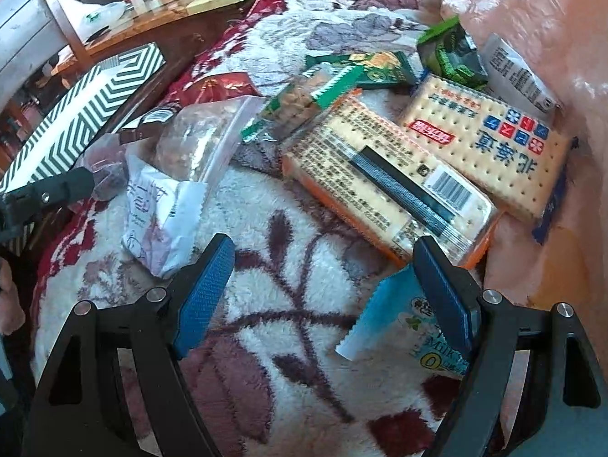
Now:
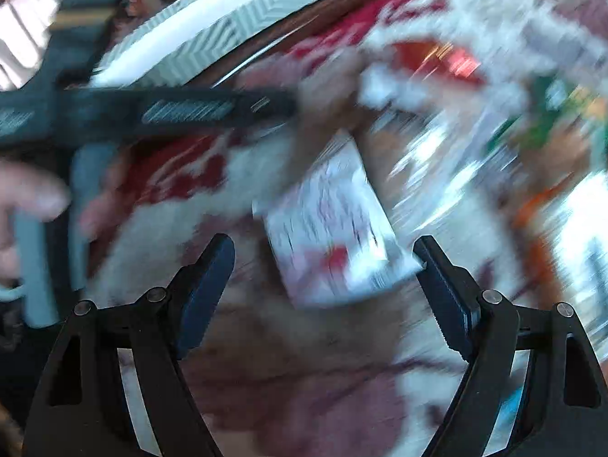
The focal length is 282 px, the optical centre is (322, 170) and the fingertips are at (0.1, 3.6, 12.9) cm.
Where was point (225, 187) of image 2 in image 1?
[98, 240]
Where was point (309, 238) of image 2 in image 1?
[141, 227]
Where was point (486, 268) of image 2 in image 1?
[279, 218]
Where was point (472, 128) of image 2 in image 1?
[232, 122]
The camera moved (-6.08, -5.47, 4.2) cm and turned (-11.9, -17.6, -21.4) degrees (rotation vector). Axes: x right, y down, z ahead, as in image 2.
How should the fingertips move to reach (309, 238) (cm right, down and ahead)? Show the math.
Match in image 1: (141, 227)
Lens distortion: large, but it mostly cancels out here
Without the rotation = (141, 227) rotated by (11.9, 17.6, 21.4) degrees = (248, 119)
Disparity in y = 119 − 238 = -119 px
Pixels from centre = 119 − 170 = -51 px
Depth = (focal length × move down − pixels from centre × move ahead) ÷ disparity = (282 × (-5.47) − (-51) × 4.2) ÷ (-119) = (-1542.54 − (-214.2)) ÷ (-119) = -1328.34 ÷ (-119) = 11.2 cm
Right of the camera = (x − centre x) × depth ÷ focal length = (309 − 322) × 11.2 ÷ 282 = -0.5 cm
Down from the camera = (y − centre y) × depth ÷ focal length = (238 − 170) × 11.2 ÷ 282 = 2.7 cm
Offset = (right, down, depth) − fingertips = (-0.5, 2.7, 11.2) − (0.1, 3.6, 12.9) = (-0.6, -0.9, -1.7) cm
Would the fingertips close on that exact spot? maybe
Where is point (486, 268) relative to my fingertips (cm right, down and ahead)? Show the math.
Match in image 1: (279, 218)
Lens distortion: too large to triangulate
Depth ≈ 11.8 cm
Right of the camera ≈ 8.2 cm
Down from the camera ≈ 4.9 cm
Offset = (right, down, depth) − fingertips = (8.2, 4.9, 11.8) − (0.1, 3.6, 12.9) = (8.1, 1.3, -1.1) cm
Would the fingertips close on that exact spot? no
